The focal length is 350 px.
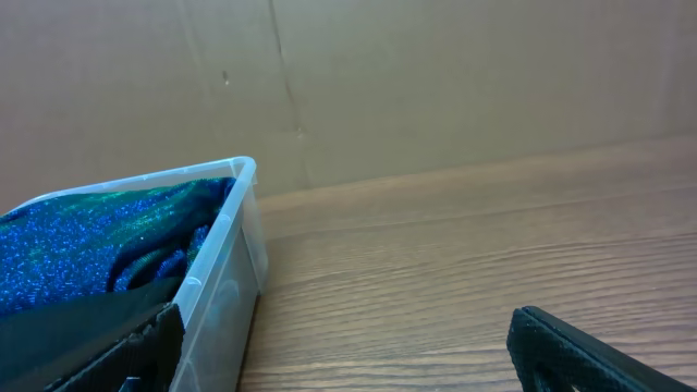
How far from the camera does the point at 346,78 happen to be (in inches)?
22.68

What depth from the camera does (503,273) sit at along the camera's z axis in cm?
36.4

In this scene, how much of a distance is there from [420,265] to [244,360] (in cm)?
20.8

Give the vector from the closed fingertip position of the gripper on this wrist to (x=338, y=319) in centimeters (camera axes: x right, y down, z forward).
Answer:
(-0.7, 8.9, 25.3)

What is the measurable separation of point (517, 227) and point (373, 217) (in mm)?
192

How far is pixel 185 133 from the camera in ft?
2.028

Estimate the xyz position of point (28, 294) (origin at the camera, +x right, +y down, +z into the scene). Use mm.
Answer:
(-216, 68, 239)

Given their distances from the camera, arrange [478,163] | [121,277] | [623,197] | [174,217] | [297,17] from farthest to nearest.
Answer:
[478,163] > [297,17] > [623,197] > [174,217] > [121,277]

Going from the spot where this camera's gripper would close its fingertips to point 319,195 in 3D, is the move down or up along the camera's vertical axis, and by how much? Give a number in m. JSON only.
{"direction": "up", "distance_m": 0.033}

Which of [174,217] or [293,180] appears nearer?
[174,217]

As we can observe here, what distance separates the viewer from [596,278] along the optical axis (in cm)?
33.7

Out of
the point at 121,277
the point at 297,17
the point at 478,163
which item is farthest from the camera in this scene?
the point at 478,163

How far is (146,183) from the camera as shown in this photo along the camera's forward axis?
429 mm

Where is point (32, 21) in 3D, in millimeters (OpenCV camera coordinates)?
(-488, -270, 547)

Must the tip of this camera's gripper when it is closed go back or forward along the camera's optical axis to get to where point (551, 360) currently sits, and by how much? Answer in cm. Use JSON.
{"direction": "back", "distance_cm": 1.7}

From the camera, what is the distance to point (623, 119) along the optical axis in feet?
1.929

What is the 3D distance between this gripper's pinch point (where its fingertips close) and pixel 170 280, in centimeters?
18.4

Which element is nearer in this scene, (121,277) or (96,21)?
(121,277)

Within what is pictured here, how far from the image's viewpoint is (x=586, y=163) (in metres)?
0.549

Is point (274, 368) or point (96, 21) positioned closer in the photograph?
point (274, 368)

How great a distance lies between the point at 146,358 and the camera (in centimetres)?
7.9

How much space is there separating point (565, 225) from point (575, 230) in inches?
0.47

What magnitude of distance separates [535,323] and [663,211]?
46.3cm

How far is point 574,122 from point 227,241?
59.6 cm

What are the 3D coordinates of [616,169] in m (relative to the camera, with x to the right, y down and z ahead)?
(0.402, -0.037, 0.517)

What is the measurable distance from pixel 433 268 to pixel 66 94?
2.149ft

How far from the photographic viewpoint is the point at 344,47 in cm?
55.7
